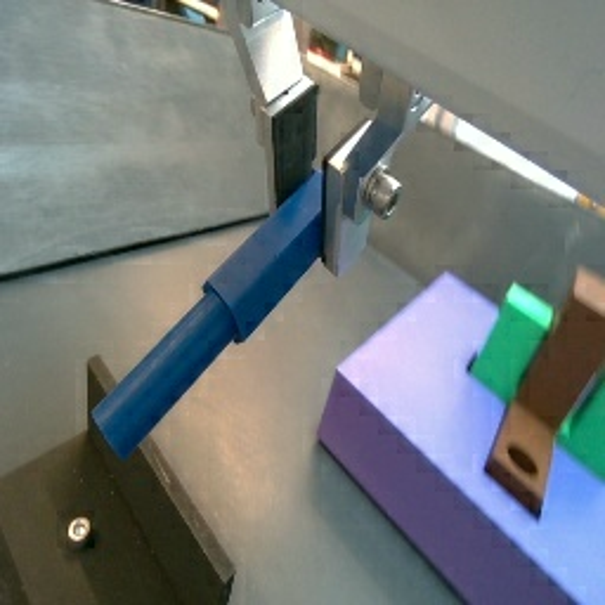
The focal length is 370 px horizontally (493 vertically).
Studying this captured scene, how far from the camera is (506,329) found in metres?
0.27

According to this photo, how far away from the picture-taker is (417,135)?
49.8 centimetres

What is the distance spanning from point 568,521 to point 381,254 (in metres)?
0.35

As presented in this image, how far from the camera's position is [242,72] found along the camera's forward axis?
524 millimetres

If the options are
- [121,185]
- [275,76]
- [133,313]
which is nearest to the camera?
[275,76]

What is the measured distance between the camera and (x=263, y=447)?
0.26 meters

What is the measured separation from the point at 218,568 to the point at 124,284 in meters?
0.24

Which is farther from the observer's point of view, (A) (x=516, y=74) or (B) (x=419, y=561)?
(B) (x=419, y=561)

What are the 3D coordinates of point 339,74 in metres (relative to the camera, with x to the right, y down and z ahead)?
(0.066, -0.263, 0.565)

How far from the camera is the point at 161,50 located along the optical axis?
0.43m

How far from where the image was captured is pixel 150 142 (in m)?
0.40

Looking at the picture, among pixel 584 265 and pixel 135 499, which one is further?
pixel 584 265

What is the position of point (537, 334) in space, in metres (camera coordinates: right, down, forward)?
(0.171, 0.017, 0.258)

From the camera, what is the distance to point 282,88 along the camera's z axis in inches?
5.05

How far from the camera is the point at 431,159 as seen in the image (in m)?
0.49

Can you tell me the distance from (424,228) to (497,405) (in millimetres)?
263

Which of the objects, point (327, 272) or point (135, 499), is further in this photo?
point (327, 272)

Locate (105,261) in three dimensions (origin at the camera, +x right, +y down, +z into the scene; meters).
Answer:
(-0.182, -0.029, 0.349)

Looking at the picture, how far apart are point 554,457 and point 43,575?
0.31 metres

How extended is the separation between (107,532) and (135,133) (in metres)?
0.31

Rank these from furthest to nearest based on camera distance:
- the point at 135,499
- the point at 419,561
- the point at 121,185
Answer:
the point at 121,185 > the point at 419,561 > the point at 135,499

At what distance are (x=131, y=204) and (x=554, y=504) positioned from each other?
1.297 feet

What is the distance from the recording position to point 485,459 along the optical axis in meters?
0.23
